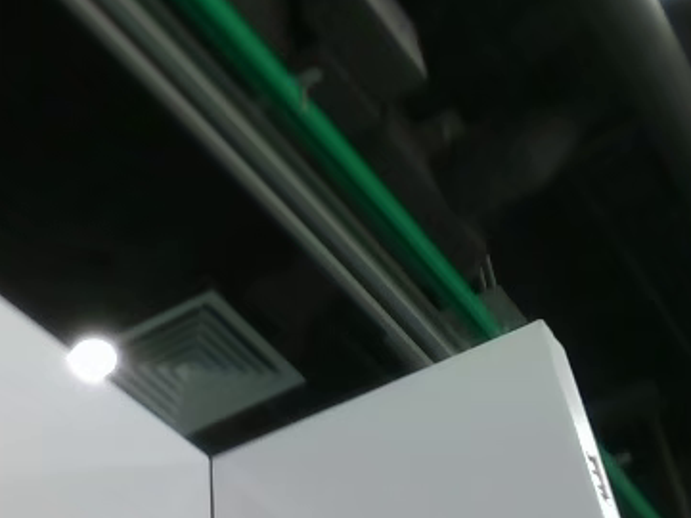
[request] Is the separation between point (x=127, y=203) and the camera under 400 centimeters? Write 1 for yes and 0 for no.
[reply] 1
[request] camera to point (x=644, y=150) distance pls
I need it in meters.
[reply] About 4.087 meters from the camera.
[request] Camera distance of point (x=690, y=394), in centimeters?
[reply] 507.7 centimeters or so.
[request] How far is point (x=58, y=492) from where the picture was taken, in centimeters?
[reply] Somewhere near 102.3 centimeters.
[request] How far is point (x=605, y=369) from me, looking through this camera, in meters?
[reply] About 4.922 meters from the camera.
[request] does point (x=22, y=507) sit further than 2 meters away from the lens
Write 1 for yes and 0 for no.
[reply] 0
